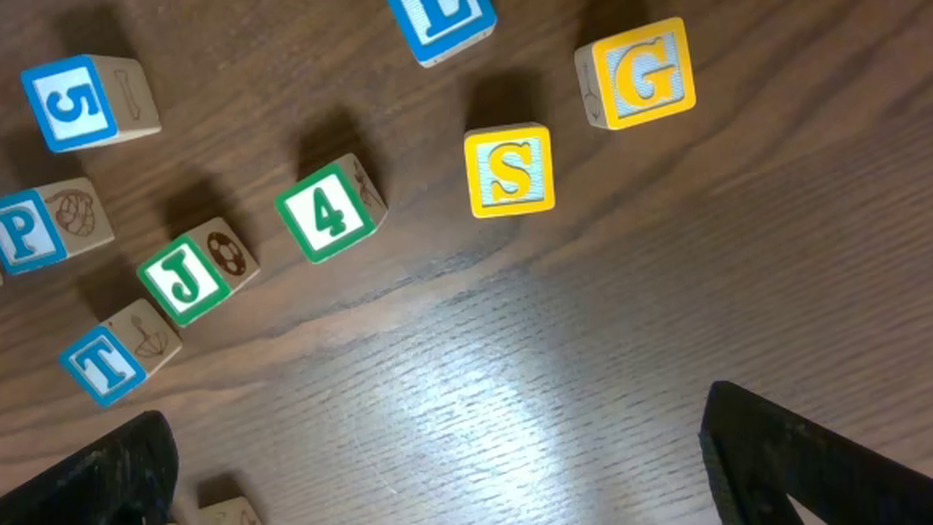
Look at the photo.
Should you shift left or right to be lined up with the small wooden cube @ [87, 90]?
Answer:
Left.
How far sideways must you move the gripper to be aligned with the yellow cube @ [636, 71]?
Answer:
Right: 7.1 centimeters.
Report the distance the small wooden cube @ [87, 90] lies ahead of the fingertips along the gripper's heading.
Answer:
About 12.4 centimeters.
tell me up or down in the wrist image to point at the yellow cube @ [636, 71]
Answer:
Up.
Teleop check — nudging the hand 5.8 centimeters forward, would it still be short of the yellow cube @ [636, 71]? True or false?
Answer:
True.
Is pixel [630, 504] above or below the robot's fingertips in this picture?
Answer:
Below.
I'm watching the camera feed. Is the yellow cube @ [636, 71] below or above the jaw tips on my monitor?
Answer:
Above.
